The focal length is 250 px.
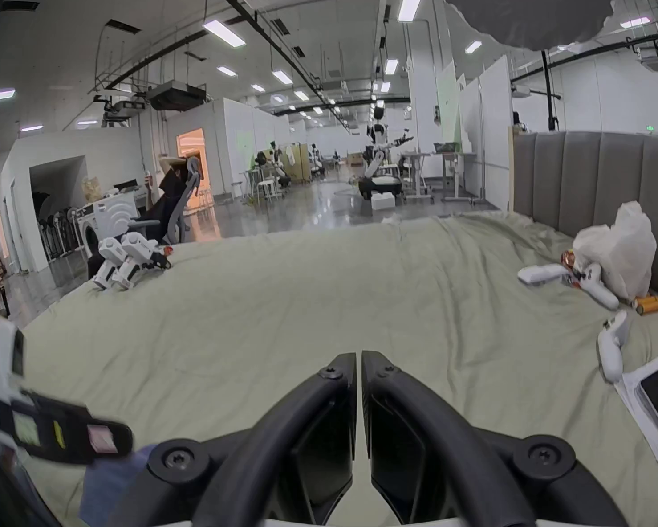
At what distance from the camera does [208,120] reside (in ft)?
18.89

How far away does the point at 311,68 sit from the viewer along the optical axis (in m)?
6.21

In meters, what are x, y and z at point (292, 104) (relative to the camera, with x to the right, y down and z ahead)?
(-1.245, -4.714, 6.595)

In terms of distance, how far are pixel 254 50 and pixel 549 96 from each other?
728.8 cm

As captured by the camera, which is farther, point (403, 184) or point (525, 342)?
point (403, 184)

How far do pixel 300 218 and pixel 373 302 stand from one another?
3.27 m

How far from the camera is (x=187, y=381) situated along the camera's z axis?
348 millimetres

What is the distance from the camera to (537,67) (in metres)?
4.05

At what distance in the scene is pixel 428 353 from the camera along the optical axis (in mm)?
345

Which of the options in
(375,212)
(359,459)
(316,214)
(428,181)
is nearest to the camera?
(359,459)

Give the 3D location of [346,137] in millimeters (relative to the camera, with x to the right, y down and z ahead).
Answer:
(418, -3472, 6436)

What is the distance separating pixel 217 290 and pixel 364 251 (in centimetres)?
43.0

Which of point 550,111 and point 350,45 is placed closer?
point 550,111

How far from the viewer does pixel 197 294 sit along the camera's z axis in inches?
24.68

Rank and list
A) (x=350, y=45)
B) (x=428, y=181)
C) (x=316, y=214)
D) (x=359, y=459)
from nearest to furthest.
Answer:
(x=359, y=459)
(x=316, y=214)
(x=428, y=181)
(x=350, y=45)

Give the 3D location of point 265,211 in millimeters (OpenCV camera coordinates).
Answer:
(-1173, -924, 4456)

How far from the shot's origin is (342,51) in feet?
18.57

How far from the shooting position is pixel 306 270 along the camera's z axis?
0.68 metres

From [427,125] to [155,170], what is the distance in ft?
23.98

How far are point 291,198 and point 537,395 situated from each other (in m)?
5.41

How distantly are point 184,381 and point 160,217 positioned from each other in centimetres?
163.0

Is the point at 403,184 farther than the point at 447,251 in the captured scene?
Yes

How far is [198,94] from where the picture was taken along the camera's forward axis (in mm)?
5441
